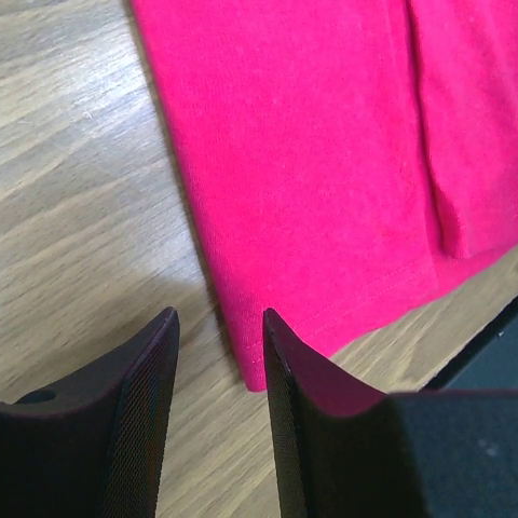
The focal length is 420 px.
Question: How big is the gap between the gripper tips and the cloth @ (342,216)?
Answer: 7.9 cm.

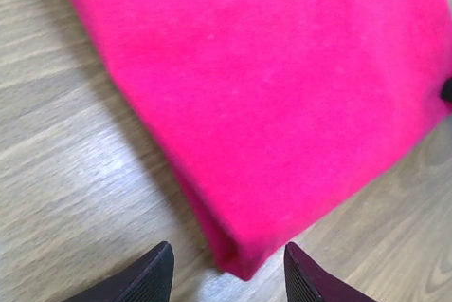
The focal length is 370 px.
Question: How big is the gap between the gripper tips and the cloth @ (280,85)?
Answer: 8.8 cm.

